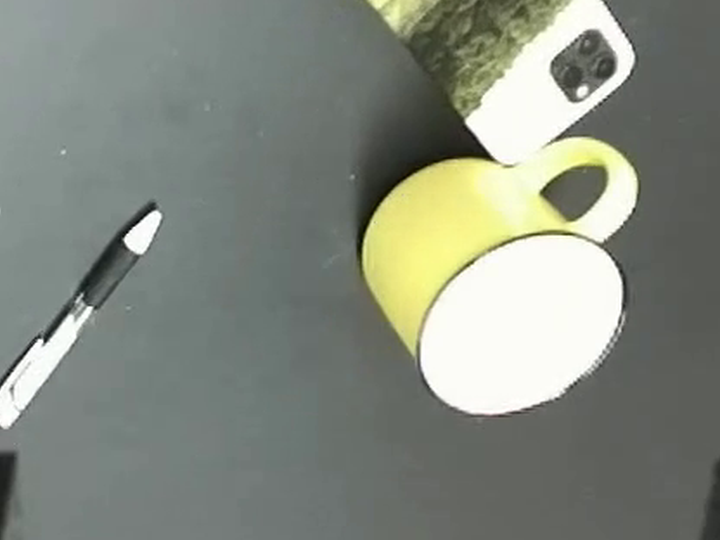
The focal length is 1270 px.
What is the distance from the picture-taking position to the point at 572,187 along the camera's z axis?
62.7 cm

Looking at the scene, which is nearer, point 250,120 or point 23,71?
point 23,71

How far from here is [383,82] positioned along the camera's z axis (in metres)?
0.583

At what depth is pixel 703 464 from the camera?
0.805 m

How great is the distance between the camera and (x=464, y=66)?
583 millimetres

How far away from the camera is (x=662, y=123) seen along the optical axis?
65.3 centimetres

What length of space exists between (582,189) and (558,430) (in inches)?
6.69

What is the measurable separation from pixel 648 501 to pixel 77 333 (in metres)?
0.390

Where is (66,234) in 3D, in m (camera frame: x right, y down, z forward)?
(-0.132, -0.016, 0.560)

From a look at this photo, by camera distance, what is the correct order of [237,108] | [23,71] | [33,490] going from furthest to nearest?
[33,490]
[237,108]
[23,71]

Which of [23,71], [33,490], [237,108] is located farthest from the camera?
[33,490]

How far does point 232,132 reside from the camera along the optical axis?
22.27 inches

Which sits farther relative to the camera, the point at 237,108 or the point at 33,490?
the point at 33,490

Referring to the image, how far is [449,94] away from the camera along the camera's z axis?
1.931 ft

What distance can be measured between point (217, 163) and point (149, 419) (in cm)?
14.5

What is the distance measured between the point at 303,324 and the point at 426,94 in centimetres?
12.8

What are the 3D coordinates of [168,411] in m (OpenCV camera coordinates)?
(-0.096, 0.071, 0.633)

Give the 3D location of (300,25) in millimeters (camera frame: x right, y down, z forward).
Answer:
(-27, -104, 552)

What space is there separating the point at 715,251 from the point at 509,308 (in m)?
0.194

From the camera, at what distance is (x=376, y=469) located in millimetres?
709

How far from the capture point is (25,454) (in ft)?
2.018

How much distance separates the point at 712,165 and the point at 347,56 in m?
0.213
